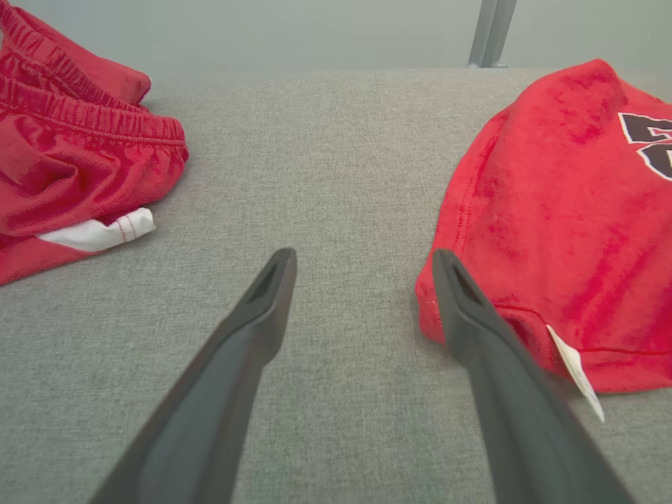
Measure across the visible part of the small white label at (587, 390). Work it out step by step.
True span: about 3.7 cm
Edges: (563, 340), (603, 422)
Span in the image = sqrt((603 - 563)^2 + (422 - 340)^2) = 91 px
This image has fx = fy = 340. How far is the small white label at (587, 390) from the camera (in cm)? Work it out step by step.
Depth = focal length * true span / span in the image = 340 * 3.7 / 91 = 13.8 cm
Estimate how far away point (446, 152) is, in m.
0.243
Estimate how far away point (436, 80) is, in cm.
31.9
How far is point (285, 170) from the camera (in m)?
0.230
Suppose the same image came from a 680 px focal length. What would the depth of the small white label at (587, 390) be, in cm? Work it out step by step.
Depth = focal length * true span / span in the image = 680 * 3.7 / 91 = 27.6 cm
